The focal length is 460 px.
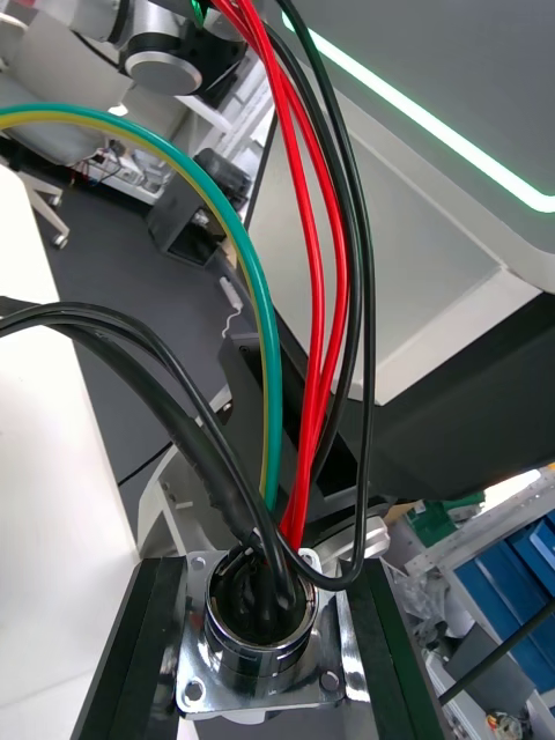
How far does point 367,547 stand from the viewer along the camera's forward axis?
1.037 feet

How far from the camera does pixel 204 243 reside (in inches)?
124.99

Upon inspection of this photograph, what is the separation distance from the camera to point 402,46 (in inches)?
5.67

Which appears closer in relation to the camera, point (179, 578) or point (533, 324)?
point (179, 578)

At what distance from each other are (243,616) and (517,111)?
0.457 ft

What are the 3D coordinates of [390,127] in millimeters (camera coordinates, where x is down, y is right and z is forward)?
(-80, 39, 150)

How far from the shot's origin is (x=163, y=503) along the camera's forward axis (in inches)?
17.29

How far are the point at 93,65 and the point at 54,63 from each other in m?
0.158

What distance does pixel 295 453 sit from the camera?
0.266 metres

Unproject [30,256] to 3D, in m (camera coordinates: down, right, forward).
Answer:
(-0.178, -0.386, 0.715)

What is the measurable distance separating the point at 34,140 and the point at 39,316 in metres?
2.011

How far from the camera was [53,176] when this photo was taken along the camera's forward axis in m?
2.536

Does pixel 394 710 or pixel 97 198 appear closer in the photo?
pixel 394 710

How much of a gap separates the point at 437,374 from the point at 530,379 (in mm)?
29

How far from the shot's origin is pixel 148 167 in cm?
293.9

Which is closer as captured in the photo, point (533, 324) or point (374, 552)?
point (533, 324)

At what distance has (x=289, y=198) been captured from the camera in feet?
0.669
